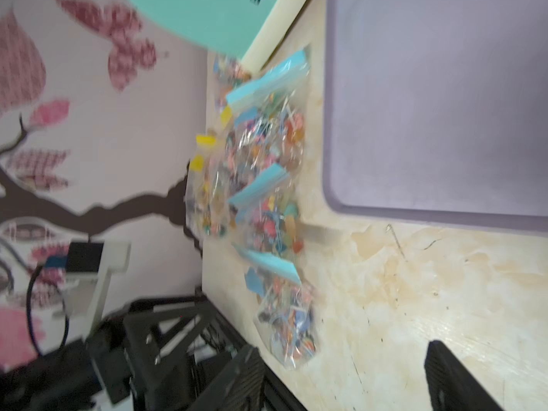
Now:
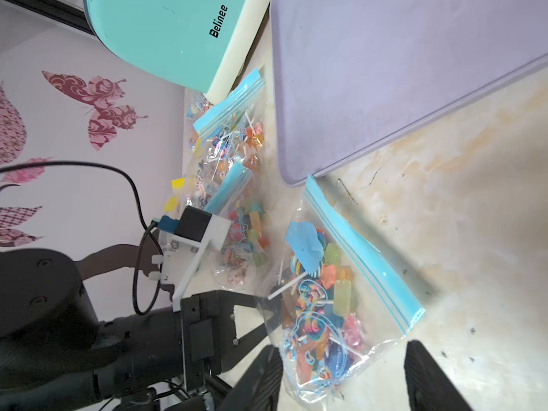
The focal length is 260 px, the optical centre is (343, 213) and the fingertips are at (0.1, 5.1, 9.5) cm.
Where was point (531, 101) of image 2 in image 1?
out of view
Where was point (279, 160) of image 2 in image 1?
[322, 173]
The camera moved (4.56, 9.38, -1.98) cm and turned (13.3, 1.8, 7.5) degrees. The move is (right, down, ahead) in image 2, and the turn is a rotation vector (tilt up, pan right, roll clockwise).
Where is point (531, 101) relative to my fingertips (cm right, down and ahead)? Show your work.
In image 1: out of view, so can't triangulate
Depth: about 14.9 cm
Right of the camera: about 10.8 cm
Down from the camera: about -5.9 cm
Offset = (right, down, depth) - fingertips = (10.8, -5.9, 14.9) - (0.1, 5.1, 9.5) = (10.7, -11.0, 5.4) cm
If I closed now, would that point be between the fingertips? no
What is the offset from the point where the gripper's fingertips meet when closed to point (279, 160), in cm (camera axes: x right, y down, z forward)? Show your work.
In image 1: (322, 173)
Lens distortion: small
Without the rotation = (322, 173) rotated by (-13.3, -1.8, -7.5) degrees = (313, 237)
Shift in y = 237 - 160 = 77 px
Pixels from centre = 237 - 213 = 24 px
Depth = (focal length * move down - pixels from centre * move ahead) / shift = (260 * 9.38 - 24 * (-1.98)) / 77 = (2438.8 - (-47.52)) / 77 = 2486.32 / 77 = 32.3 cm
Right of the camera: about -7.9 cm
Down from the camera: about -6.0 cm
Offset = (right, down, depth) - fingertips = (-7.9, -6.0, 32.3) - (0.1, 5.1, 9.5) = (-8.0, -11.1, 22.8) cm
If I closed now, would that point be between the fingertips? no
